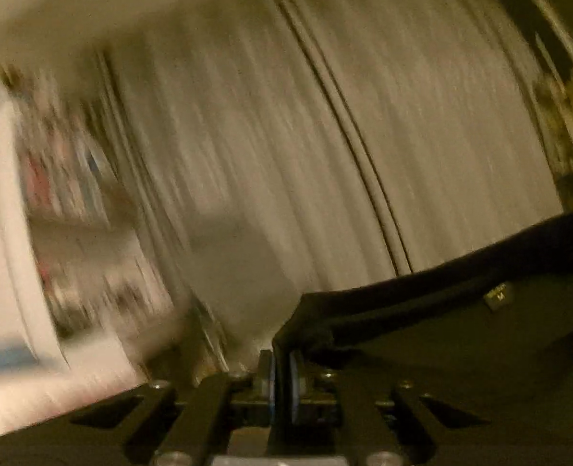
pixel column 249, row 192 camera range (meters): 1.83
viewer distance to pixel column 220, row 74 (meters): 1.88
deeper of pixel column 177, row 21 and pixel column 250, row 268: pixel column 177, row 21
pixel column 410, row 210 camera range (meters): 1.72
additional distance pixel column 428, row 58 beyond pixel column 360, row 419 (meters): 1.69
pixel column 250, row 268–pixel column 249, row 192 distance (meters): 0.42
